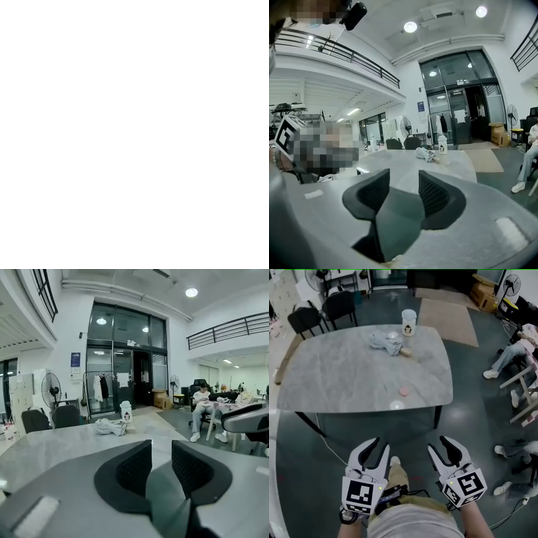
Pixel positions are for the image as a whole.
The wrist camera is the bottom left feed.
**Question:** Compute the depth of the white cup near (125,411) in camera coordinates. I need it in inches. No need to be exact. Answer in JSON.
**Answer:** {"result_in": 32}

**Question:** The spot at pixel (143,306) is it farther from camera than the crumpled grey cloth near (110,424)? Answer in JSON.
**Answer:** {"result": true}

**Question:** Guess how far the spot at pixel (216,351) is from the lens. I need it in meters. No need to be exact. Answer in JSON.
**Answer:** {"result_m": 2.84}

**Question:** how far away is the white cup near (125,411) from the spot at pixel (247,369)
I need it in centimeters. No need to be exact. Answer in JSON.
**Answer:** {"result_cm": 775}

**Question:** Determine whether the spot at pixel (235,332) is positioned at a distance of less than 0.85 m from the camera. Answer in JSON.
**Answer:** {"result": false}

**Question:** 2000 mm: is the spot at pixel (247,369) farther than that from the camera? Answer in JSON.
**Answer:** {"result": true}

